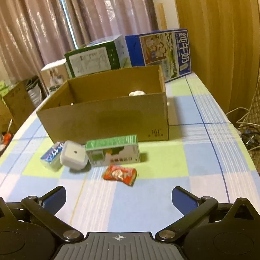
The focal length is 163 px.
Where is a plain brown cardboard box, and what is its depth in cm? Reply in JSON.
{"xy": [110, 119], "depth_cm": 37.4}
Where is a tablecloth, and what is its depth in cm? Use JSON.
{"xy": [162, 189], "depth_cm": 30.0}
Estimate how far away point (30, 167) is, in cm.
43.5
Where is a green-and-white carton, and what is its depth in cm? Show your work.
Position in the image: (113, 150)
Edge pixels: (86, 154), (138, 147)
Size in pixels = √((138 - 86)² + (154 - 147)²) = 52 px
True size ≈ 11.6 cm
Distance = focal length × true size / size in pixels = 163 × 11.6 / 52 = 36.4 cm
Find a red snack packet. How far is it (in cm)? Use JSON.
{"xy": [120, 174], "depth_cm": 33.0}
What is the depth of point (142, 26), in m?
1.206
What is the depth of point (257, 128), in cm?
66.0
